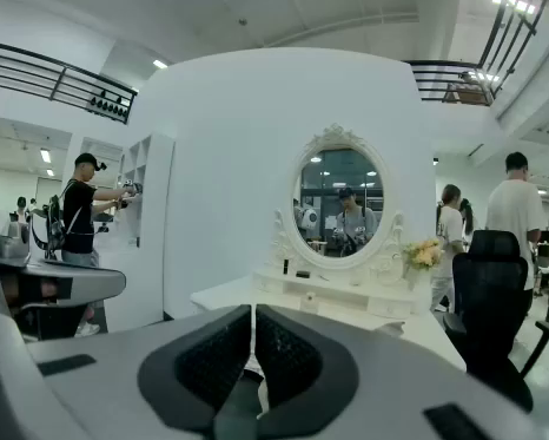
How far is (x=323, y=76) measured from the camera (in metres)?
0.910

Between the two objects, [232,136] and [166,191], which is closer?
[232,136]

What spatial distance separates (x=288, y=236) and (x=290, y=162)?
0.413m

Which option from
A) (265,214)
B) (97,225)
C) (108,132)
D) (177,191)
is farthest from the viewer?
(108,132)

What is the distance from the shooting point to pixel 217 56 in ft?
4.673

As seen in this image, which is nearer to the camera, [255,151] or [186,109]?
[255,151]

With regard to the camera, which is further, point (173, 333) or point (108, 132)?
point (108, 132)

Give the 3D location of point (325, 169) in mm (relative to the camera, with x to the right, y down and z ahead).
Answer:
(272, -263, 907)

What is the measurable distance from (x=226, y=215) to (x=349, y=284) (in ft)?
2.743

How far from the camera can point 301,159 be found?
91.9cm

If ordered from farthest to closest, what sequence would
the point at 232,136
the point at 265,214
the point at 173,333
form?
the point at 232,136 > the point at 265,214 > the point at 173,333

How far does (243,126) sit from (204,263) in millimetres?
1043

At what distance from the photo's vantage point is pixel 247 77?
46.58 inches

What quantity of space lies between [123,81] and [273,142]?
4.233 metres

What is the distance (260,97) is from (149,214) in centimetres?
135.1

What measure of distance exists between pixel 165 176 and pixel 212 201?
696mm

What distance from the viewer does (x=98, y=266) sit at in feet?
3.263

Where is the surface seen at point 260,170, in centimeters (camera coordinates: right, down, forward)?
(-8.0, -30.4, 106.4)

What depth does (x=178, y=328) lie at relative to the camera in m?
0.065

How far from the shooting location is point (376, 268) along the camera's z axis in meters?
0.740

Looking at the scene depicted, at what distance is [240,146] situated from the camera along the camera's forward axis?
115.1cm

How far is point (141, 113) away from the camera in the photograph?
2.147 metres

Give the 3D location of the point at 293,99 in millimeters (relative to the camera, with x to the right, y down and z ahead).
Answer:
(137, -748, 986)
